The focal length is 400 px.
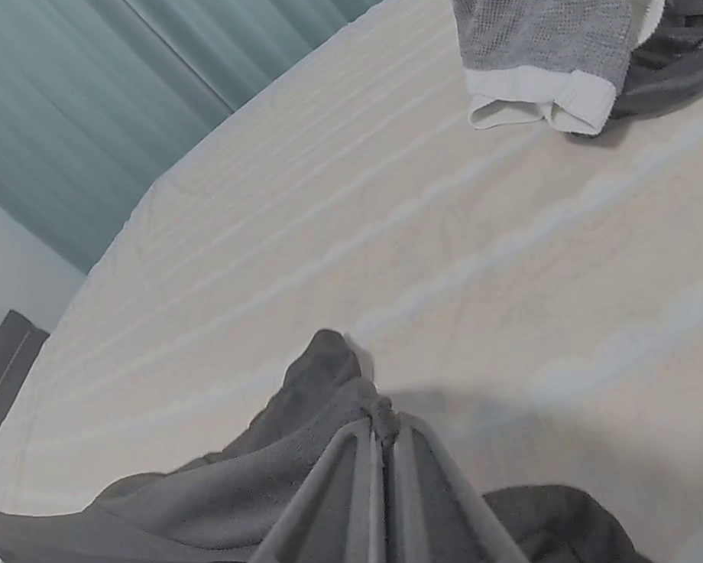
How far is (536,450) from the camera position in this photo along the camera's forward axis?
132mm

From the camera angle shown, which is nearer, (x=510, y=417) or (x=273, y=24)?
(x=510, y=417)

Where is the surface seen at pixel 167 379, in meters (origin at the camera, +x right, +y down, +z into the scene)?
(-0.169, 0.094, 0.351)

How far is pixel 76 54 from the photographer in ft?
4.228

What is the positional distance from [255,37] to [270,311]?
1.363 m

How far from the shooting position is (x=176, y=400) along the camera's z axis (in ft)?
1.042

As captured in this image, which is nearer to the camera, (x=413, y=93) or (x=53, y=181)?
(x=413, y=93)

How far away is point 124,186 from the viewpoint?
5.906 feet

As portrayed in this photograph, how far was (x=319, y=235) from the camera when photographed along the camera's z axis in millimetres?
324

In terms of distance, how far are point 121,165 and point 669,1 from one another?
6.761ft

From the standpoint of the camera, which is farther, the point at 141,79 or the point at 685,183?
the point at 141,79

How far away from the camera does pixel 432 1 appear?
55.7 cm

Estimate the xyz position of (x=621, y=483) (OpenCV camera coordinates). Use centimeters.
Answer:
(8.5, 6.8, 10.7)

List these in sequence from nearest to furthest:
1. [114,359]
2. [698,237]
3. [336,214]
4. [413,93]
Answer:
[698,237], [336,214], [413,93], [114,359]

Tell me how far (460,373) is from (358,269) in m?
0.112

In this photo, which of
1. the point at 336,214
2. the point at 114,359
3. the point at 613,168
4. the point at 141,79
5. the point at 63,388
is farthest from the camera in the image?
the point at 141,79

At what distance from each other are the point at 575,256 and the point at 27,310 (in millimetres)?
2696

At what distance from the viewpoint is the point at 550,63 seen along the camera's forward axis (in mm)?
190

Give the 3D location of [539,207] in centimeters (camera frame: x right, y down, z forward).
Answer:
(9.8, -3.7, 19.2)

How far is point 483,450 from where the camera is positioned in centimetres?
14.6

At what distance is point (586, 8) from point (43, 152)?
229.0 cm

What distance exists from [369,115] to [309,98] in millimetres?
276

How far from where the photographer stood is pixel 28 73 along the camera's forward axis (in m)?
1.334
